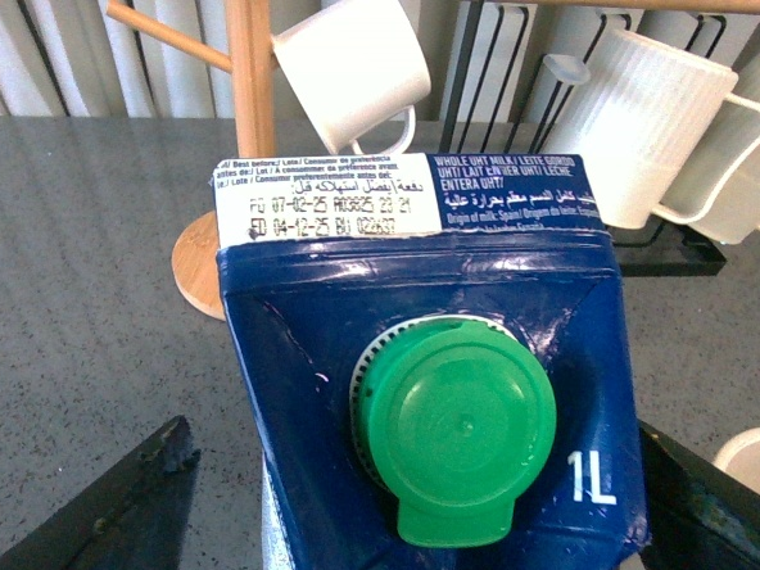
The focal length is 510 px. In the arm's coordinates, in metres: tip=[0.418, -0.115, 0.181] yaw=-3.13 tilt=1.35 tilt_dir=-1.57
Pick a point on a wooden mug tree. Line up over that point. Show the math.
Wooden mug tree: pixel (250, 63)
Going straight down, the gripper lands at: (394, 423)
Gap right in the image ≈ -0.060 m
Gap up in the image ≈ 0.219 m
Image right, in the arm's axes = (cos(yaw), sin(yaw)) = (cos(-3.13), sin(-3.13)) = (-1.000, -0.012)
Image up, in the arm's axes = (-sin(yaw), cos(yaw)) = (0.012, -1.000)
Move = gap right × image right + gap up × image up = -0.060 × (-1.000, -0.012) + 0.219 × (0.012, -1.000) = (0.063, -0.218) m
New position = tip + move = (0.418, -0.115) + (0.063, -0.218) = (0.481, -0.333) m
Distance to move = √(0.063² + (-0.218)²) = 0.227 m
Lined up before moving (within 0.02 m)? 0.227 ≥ 0.02, so no
